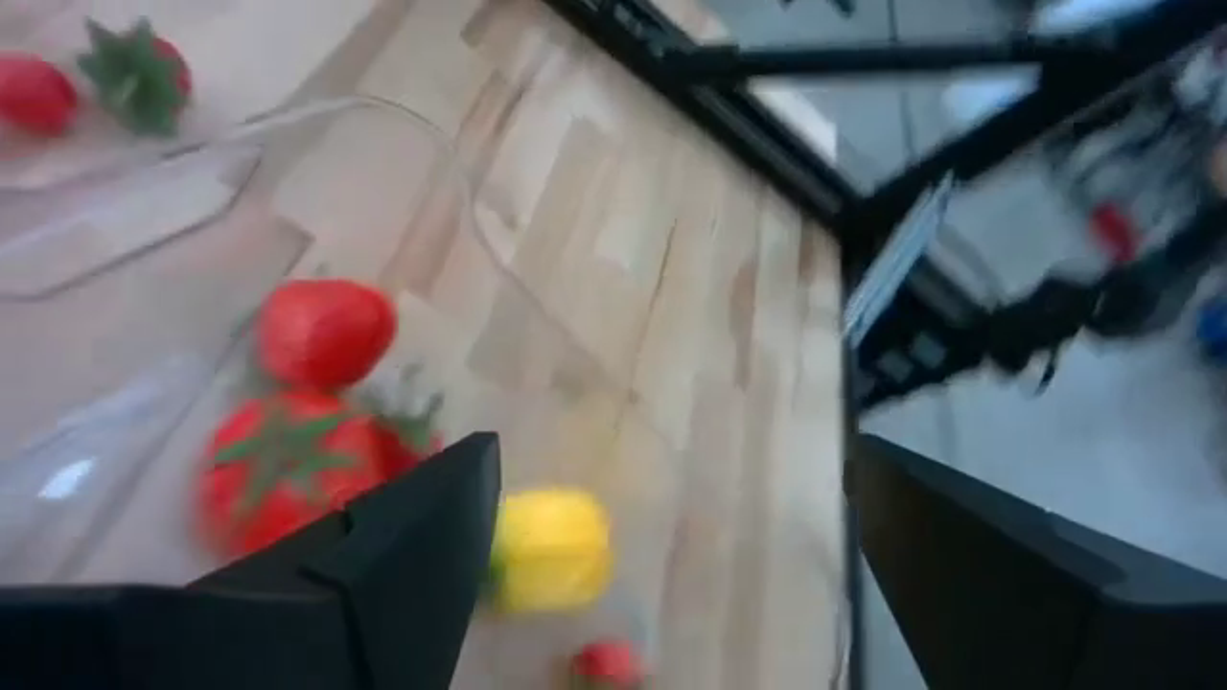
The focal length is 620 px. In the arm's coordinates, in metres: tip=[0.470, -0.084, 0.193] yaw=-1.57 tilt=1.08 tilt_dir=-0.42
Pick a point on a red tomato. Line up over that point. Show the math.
Red tomato: at (288, 460)
Spot straight below the gripper: (358, 617)
Gap right in the picture ≈ -0.045 m
Gap up in the picture ≈ 0.033 m
Picture right, in the arm's axes = (cos(yaw), sin(yaw)) = (cos(-1.57), sin(-1.57)) = (0.001, -1.000)
Picture up, in the arm's axes = (-sin(yaw), cos(yaw)) = (1.000, 0.001)
Move = gap right * picture right + gap up * picture up = -0.045 * (0.001, -1.000) + 0.033 * (1.000, 0.001) = (0.033, 0.045) m
Target = tip + move = (0.470, -0.084) + (0.033, 0.045) = (0.503, -0.039) m
Length of the move = sqrt(0.033^2 + 0.045^2) = 0.056 m
Lined up before the move (within 0.02 m)? 0.056 >= 0.02, so no
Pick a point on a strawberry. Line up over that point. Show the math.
Strawberry: at (323, 330)
Spot straight below the gripper: (358, 617)
Gap right in the picture ≈ -0.046 m
Gap up in the picture ≈ 0.085 m
Picture right, in the arm's axes = (cos(yaw), sin(yaw)) = (cos(-1.57), sin(-1.57)) = (0.001, -1.000)
Picture up, in the arm's axes = (-sin(yaw), cos(yaw)) = (1.000, 0.001)
Move = gap right * picture right + gap up * picture up = -0.046 * (0.001, -1.000) + 0.085 * (1.000, 0.001) = (0.085, 0.046) m
Target = tip + move = (0.470, -0.084) + (0.085, 0.046) = (0.555, -0.038) m
Length of the move = sqrt(0.085^2 + 0.046^2) = 0.097 m
Lined up before the move (within 0.02 m)? 0.097 >= 0.02, so no
